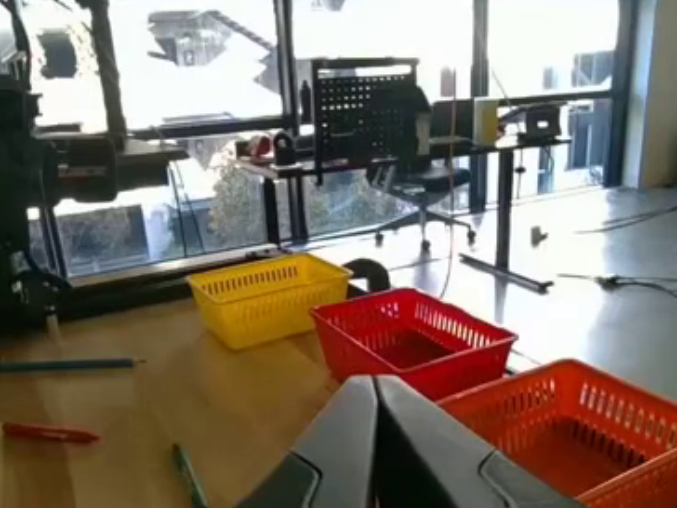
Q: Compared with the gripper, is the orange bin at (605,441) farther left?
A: No
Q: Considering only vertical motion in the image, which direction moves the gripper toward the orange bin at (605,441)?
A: down
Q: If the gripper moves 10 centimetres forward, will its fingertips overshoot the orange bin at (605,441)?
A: No
